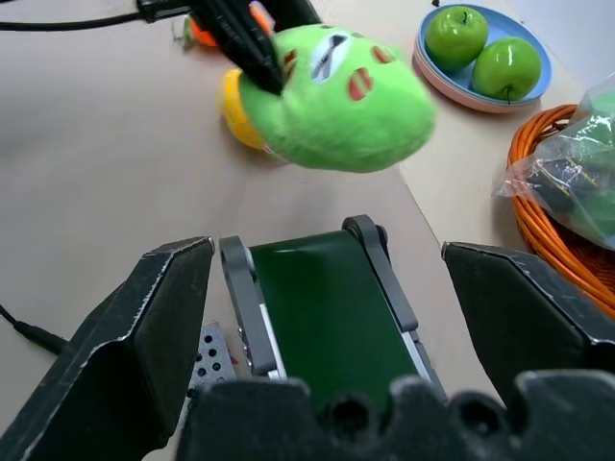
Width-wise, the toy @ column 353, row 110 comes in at 80 mm.
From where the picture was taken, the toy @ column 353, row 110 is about 178 mm away.
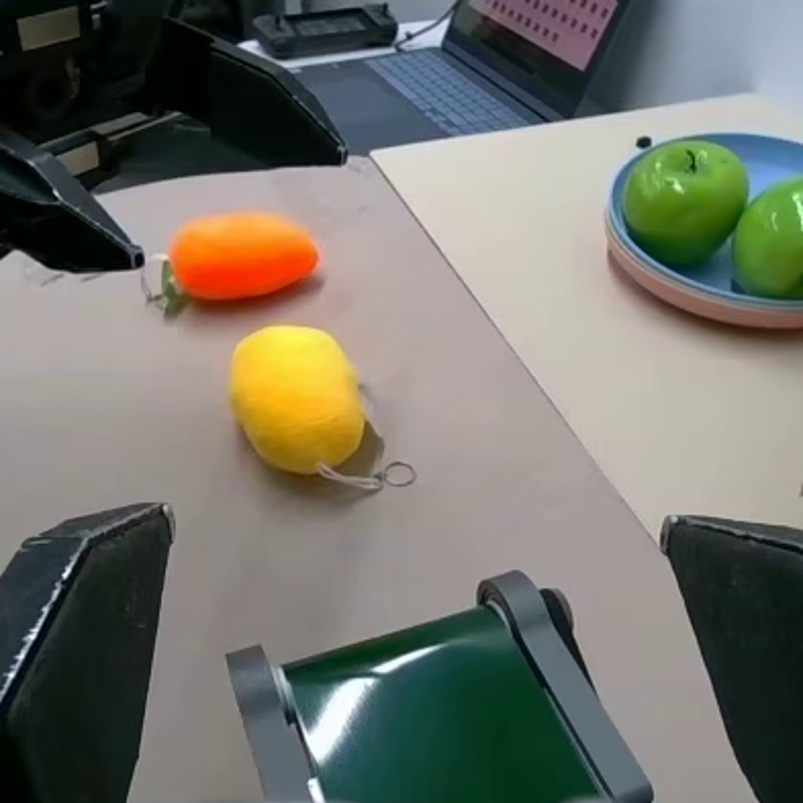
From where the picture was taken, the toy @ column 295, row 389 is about 395 mm away.
